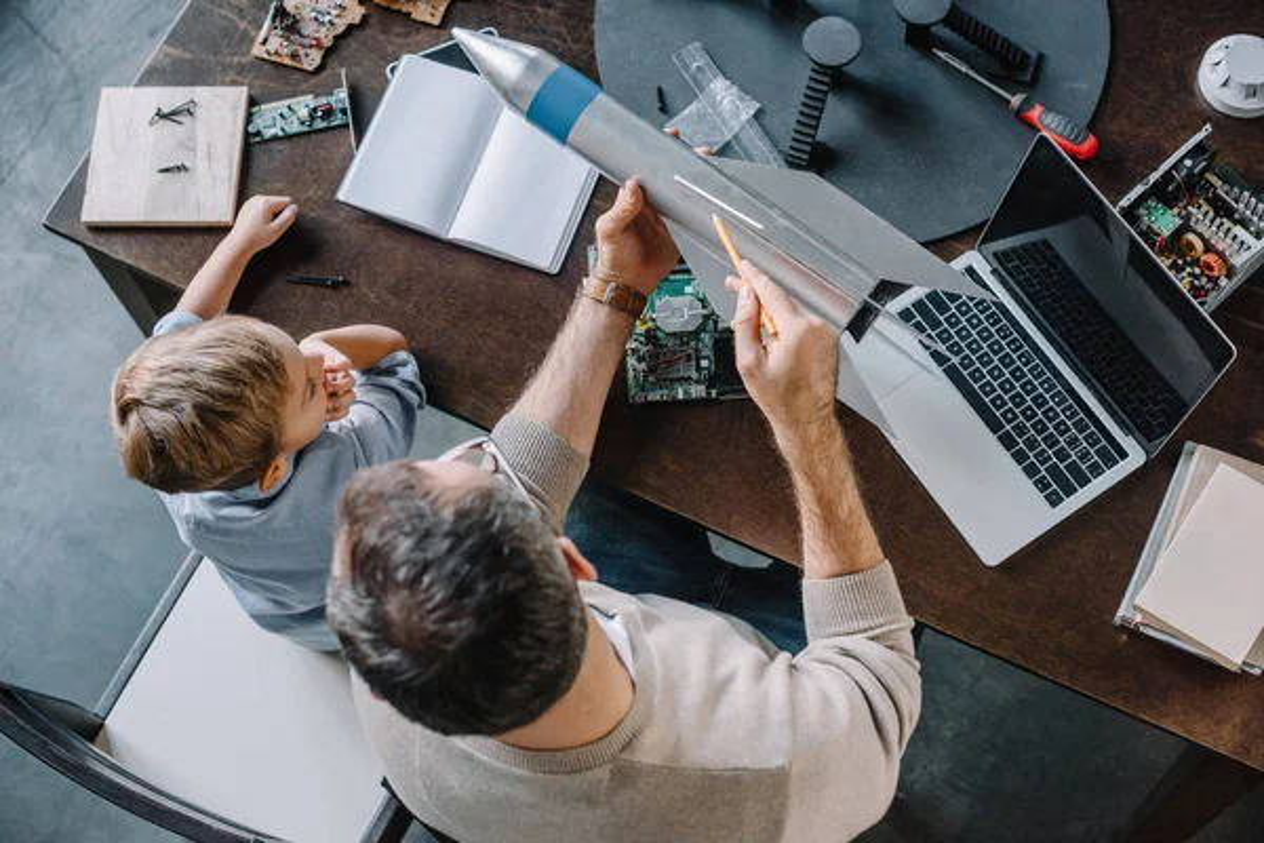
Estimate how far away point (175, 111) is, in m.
1.785
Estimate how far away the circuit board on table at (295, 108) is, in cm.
178.8
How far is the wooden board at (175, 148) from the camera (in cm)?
176.8
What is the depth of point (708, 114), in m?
1.759
